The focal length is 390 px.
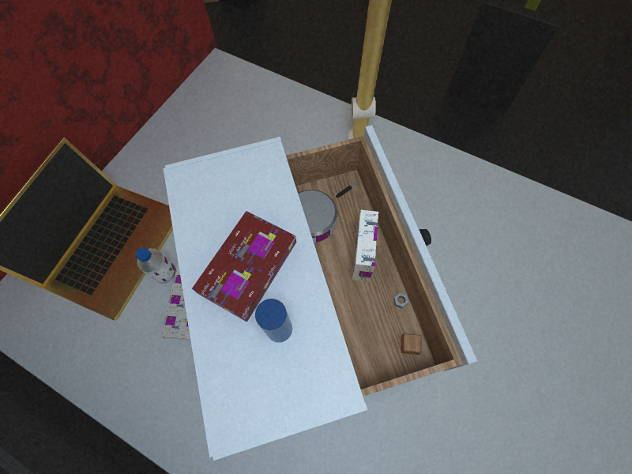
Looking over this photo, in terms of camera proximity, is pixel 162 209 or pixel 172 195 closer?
pixel 172 195

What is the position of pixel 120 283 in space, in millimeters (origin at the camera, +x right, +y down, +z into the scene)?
(-494, 117, 973)

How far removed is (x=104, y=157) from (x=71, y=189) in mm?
181

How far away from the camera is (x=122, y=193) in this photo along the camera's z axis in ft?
3.540

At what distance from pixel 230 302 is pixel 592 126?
2516 mm

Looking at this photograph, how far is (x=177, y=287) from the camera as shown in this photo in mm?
955

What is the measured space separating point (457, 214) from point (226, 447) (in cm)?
84.5

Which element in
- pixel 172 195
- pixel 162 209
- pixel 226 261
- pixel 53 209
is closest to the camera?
pixel 226 261

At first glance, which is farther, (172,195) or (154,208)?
(154,208)

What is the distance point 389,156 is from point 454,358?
2.487ft

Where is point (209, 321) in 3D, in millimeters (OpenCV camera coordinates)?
(-130, 104, 471)

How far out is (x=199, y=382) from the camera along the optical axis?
443 mm

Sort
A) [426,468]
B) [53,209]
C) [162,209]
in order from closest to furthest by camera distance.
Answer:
1. [426,468]
2. [53,209]
3. [162,209]

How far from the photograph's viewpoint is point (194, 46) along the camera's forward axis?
4.036 ft

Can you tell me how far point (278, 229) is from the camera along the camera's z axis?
49.4 cm

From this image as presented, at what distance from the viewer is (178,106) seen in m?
1.218

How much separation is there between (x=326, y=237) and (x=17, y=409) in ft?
2.546

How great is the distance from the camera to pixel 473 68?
209.6 cm

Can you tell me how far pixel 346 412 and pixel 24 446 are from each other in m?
0.655

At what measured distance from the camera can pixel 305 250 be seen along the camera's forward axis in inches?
19.95

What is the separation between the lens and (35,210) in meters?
0.900

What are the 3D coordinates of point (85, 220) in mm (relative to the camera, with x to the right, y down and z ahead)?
(-615, -45, 1029)

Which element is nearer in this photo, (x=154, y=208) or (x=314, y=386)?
(x=314, y=386)
